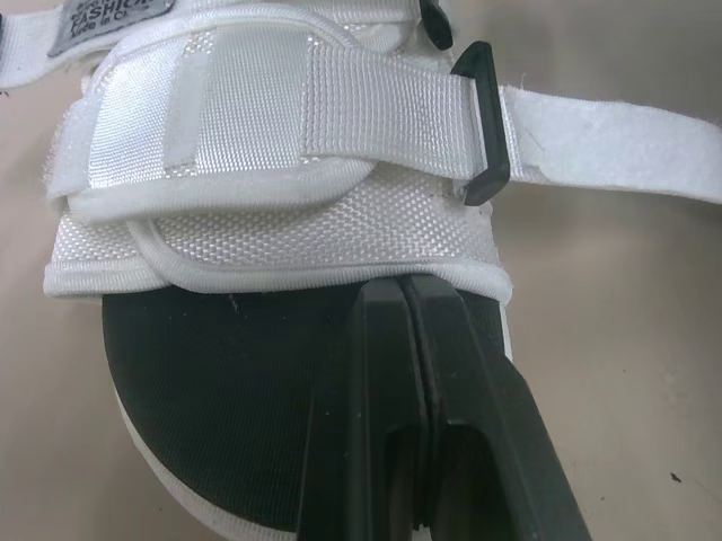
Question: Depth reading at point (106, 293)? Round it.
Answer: Approximately 10 centimetres.

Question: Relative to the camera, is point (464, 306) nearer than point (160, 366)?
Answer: Yes.

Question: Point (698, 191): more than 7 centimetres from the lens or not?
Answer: Yes.

